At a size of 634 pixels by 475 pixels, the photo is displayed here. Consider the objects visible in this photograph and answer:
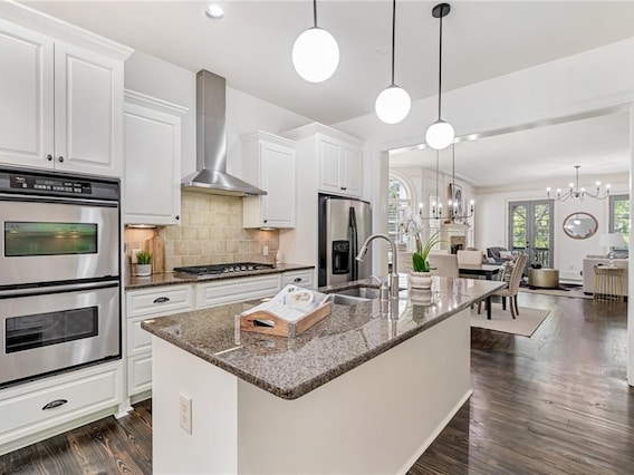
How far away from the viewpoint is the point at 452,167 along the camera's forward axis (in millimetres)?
8197

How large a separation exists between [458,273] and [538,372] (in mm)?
2694

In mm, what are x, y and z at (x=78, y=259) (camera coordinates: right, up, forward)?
(-1534, -140, 2186)

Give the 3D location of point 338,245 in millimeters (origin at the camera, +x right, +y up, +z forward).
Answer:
(255, -98, 4026)

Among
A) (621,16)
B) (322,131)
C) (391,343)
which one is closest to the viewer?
(391,343)

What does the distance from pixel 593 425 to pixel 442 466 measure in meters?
1.20

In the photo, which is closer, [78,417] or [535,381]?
[78,417]

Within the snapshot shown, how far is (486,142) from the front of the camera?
6125 mm

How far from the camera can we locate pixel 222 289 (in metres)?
2.94

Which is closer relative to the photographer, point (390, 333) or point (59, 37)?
point (390, 333)

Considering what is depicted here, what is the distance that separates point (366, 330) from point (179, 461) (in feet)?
2.76

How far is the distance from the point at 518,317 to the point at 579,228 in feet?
20.4

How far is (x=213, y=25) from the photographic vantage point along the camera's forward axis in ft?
8.57

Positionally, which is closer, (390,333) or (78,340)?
(390,333)

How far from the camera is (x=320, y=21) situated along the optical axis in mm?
2588

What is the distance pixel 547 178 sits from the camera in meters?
9.76

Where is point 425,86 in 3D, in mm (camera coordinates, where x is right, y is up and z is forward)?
(1169, 1627, 3692)

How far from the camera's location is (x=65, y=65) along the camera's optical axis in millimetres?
2140

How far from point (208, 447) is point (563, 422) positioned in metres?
2.41

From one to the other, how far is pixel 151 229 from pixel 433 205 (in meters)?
6.90

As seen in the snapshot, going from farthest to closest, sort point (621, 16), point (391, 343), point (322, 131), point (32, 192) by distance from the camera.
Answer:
point (322, 131) → point (621, 16) → point (32, 192) → point (391, 343)

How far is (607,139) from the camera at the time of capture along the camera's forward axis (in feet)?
19.4

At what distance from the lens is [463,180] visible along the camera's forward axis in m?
9.91
